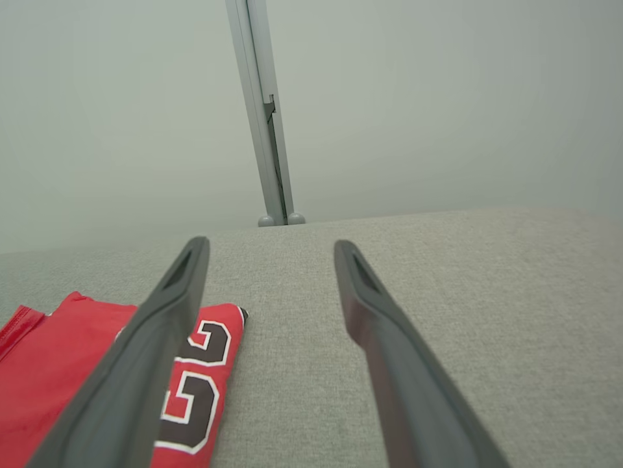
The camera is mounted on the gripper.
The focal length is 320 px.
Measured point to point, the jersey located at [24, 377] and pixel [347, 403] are 21.4 cm apart.
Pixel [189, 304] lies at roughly 7.9 cm from the camera.
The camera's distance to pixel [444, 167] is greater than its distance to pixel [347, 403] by 46.9 cm.
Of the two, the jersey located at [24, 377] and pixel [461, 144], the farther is pixel [461, 144].
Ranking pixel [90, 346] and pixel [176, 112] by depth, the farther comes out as pixel [176, 112].
